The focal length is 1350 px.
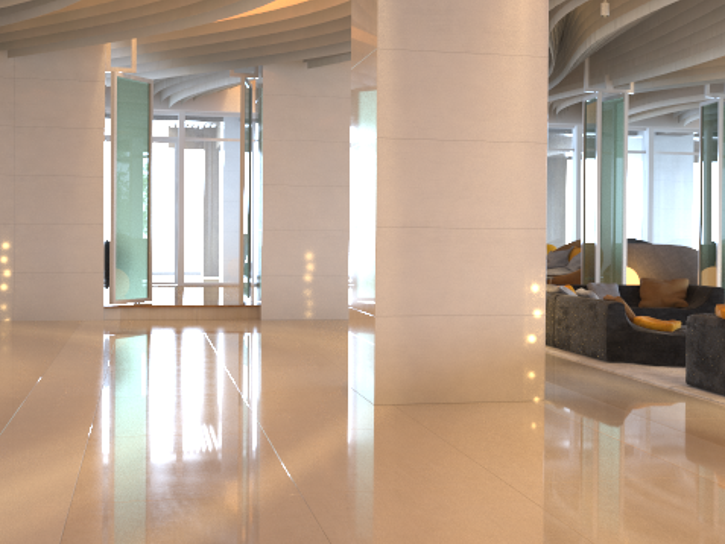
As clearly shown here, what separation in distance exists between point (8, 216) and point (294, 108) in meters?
4.04

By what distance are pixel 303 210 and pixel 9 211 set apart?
3.85m

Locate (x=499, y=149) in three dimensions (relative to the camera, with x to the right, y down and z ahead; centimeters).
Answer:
(98, -88, 964)

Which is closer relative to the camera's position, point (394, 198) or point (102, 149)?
point (394, 198)

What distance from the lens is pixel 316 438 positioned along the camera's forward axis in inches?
316

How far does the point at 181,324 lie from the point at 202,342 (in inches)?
121

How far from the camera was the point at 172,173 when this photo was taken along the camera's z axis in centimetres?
2638

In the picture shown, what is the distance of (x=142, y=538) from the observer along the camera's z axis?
543cm

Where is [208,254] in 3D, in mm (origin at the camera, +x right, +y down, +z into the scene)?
(-2908, -340, 26542)

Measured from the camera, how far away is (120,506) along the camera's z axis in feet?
19.9

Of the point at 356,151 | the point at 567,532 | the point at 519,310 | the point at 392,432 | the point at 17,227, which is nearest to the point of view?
the point at 567,532

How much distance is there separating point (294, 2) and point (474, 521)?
451 inches

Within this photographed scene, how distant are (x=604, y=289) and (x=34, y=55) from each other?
826 cm

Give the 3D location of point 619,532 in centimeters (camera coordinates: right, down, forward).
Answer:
(103, 106, 538)

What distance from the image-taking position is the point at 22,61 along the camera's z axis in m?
18.7

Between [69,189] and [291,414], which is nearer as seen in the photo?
[291,414]

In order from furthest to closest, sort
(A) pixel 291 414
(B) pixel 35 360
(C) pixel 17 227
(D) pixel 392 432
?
1. (C) pixel 17 227
2. (B) pixel 35 360
3. (A) pixel 291 414
4. (D) pixel 392 432

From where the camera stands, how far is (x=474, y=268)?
9630 millimetres

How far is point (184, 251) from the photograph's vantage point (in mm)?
26457

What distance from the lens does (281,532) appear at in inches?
216

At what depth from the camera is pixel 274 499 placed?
6189 mm

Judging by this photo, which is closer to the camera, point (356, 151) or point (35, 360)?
point (356, 151)

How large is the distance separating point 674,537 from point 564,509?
672 millimetres
